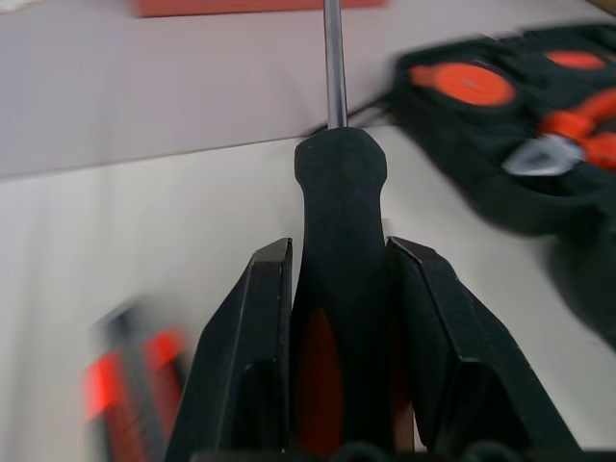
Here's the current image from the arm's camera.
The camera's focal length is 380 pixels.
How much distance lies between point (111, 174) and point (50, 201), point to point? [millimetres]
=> 29 mm
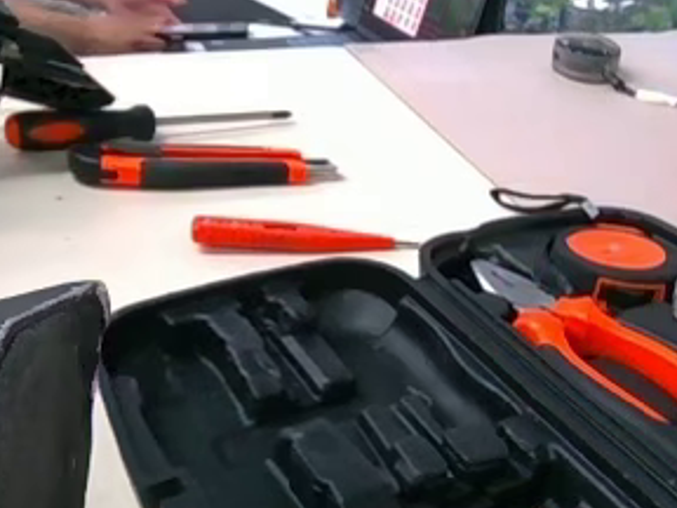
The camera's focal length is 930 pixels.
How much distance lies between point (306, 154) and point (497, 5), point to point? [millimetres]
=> 500 mm
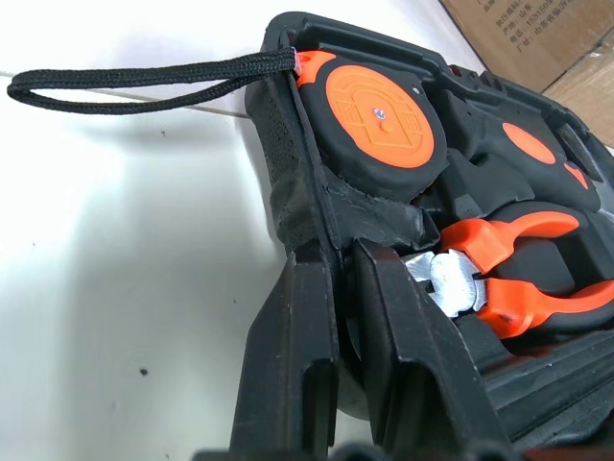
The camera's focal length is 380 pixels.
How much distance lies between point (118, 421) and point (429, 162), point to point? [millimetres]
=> 110 mm
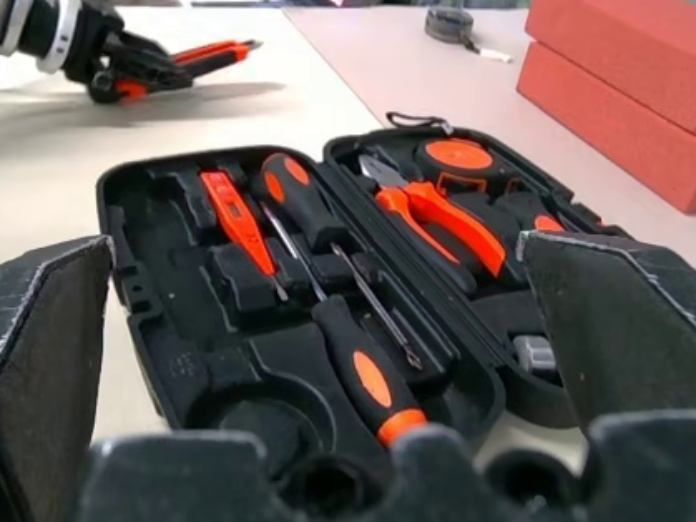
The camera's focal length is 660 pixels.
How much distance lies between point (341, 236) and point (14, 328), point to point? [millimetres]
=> 315 mm
